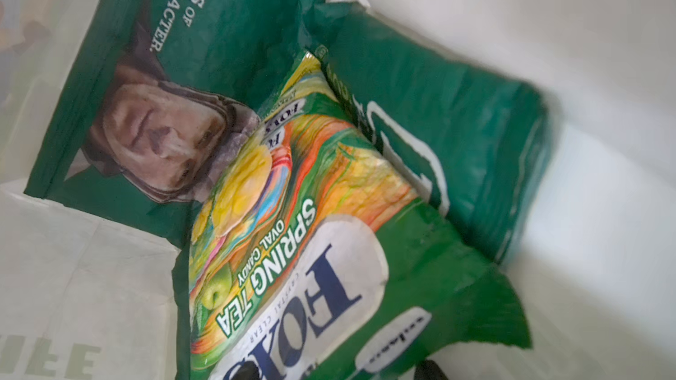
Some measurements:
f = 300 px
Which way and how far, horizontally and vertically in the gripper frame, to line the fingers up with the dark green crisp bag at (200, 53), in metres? 0.069 left, then 0.082 up
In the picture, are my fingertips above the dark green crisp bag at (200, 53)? no
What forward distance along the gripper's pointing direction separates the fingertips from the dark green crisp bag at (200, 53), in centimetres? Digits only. 11.4
